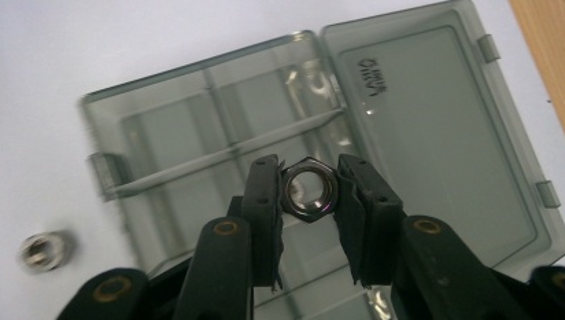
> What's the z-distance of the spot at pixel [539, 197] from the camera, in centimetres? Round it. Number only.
22
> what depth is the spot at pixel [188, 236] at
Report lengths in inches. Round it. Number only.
7
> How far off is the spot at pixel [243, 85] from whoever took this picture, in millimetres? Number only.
202
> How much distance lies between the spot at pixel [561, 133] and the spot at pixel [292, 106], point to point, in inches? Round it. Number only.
9
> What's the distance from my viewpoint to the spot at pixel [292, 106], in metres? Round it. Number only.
0.21
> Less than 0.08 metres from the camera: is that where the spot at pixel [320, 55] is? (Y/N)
N
